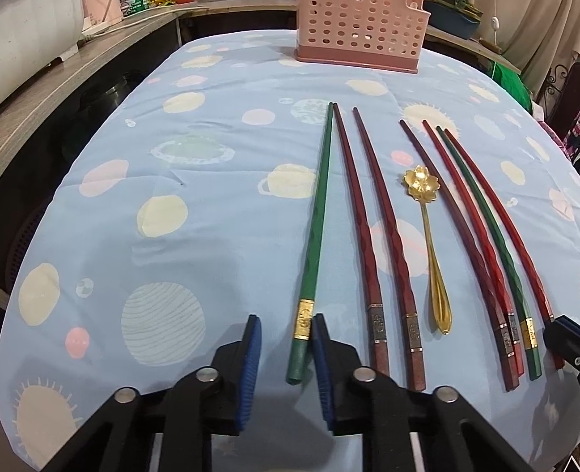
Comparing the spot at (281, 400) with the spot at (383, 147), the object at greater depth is the spot at (383, 147).
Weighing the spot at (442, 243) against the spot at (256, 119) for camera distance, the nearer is the spot at (442, 243).
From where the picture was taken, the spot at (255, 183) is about 0.179 m away.
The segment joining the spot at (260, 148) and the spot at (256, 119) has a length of 0.045 m.
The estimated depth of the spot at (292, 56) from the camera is 0.333 m.
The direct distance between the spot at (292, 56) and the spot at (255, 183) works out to 0.271 m.
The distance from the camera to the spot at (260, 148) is 0.201 m.
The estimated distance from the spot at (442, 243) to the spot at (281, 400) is 0.132 m.
